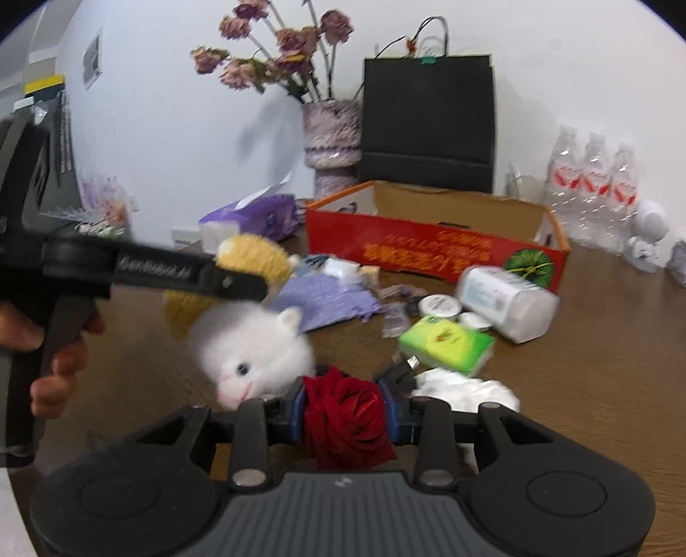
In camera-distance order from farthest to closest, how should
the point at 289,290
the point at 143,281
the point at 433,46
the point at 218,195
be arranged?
the point at 218,195 → the point at 433,46 → the point at 289,290 → the point at 143,281

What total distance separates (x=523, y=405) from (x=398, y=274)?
0.745ft

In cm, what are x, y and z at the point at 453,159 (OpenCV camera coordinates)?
(19.0, -26.1, 49.1)

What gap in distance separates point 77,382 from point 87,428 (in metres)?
0.077

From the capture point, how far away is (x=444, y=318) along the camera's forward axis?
0.960ft

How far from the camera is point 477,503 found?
46 millimetres

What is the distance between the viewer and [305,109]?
568 millimetres

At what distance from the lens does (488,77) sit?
14.76 inches

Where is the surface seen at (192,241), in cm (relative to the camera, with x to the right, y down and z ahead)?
(-62.8, -28.0, 118.8)

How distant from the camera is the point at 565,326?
0.919 feet

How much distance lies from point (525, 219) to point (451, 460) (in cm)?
52.6

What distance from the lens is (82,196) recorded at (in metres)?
1.542

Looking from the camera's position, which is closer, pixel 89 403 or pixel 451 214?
pixel 89 403

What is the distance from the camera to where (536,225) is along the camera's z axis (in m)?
0.459

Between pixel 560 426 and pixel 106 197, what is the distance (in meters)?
2.108

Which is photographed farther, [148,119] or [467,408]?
[148,119]

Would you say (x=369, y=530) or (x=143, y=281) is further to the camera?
(x=143, y=281)

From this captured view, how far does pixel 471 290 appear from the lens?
0.924 ft

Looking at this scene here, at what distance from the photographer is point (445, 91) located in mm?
439

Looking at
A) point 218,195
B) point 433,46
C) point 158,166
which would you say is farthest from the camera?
point 158,166

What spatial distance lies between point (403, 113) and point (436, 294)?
0.383 m

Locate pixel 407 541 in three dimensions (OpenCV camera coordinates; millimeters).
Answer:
(10, 36, 39)

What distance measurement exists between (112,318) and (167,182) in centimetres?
103.3
